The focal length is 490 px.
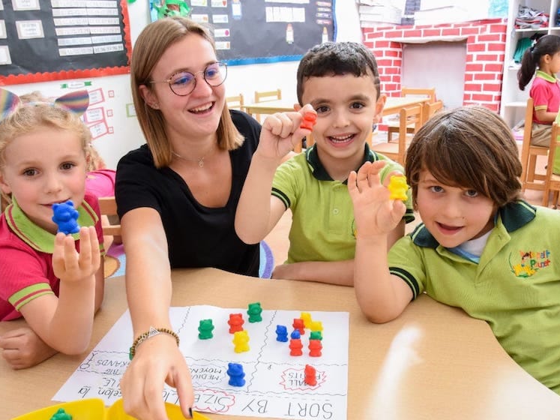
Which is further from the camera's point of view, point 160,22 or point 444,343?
point 160,22

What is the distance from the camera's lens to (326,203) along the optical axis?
4.09 feet

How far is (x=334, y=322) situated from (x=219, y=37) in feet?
12.2

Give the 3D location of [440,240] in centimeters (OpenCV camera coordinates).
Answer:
(32, 6, 98)

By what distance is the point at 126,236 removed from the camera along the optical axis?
3.35 feet

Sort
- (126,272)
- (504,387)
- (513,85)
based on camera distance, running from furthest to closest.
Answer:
(513,85), (126,272), (504,387)

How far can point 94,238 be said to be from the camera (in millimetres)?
709

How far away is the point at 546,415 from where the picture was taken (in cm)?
66

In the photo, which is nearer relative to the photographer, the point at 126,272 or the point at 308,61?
the point at 126,272

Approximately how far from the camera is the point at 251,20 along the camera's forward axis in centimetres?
443

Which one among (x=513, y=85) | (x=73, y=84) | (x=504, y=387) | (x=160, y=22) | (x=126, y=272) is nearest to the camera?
(x=504, y=387)

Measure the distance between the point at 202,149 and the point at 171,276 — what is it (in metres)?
0.36

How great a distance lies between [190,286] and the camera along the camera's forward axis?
1.10m

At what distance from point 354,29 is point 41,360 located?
18.8 feet

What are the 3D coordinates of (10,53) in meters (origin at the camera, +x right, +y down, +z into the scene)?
(-1.54, -0.89, 2.80)

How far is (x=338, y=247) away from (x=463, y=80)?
4988 millimetres

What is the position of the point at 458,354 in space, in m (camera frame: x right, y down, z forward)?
(0.30, 0.24, 0.80)

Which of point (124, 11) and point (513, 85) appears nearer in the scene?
point (124, 11)

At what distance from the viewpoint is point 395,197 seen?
834mm

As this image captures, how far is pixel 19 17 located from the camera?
2.82m

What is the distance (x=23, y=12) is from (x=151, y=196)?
233 centimetres

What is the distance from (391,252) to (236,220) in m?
0.35

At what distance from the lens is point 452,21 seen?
5342mm
